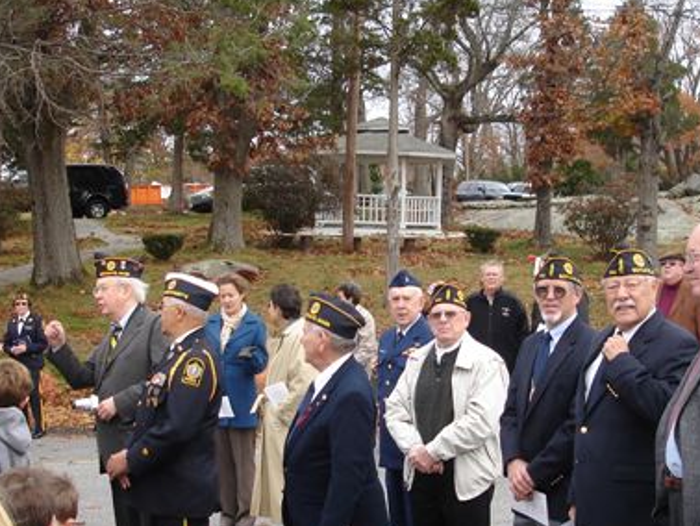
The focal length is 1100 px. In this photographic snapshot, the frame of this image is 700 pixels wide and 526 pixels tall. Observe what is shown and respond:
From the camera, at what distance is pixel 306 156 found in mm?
31341

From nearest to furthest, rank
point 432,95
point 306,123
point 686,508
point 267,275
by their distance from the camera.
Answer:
point 686,508
point 267,275
point 306,123
point 432,95

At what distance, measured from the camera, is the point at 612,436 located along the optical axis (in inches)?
181

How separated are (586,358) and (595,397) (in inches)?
20.5

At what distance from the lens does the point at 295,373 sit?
828 centimetres

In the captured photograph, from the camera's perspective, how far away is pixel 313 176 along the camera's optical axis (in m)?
32.1

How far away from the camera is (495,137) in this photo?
78653 mm

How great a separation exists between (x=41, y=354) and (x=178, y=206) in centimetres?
3445

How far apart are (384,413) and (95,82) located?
1029 centimetres

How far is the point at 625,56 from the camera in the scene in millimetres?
30207

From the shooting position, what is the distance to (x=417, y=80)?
50179mm

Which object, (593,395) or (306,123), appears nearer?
(593,395)

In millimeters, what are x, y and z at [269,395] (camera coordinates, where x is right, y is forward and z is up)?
(-596, 8154, -981)

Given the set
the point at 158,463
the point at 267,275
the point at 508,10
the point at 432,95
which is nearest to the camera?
the point at 158,463

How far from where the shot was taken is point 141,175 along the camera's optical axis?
76.9 metres

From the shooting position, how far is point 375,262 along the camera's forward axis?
28.0 m

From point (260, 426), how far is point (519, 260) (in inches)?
850

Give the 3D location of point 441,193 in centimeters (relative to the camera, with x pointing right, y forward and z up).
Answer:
(289, 3488, 218)

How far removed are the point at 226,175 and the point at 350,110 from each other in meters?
4.72

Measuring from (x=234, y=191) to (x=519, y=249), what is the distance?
8679 mm

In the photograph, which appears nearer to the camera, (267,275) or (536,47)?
(267,275)

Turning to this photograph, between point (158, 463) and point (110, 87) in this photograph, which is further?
point (110, 87)

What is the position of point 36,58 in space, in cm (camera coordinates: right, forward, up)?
(-414, 1479, 269)
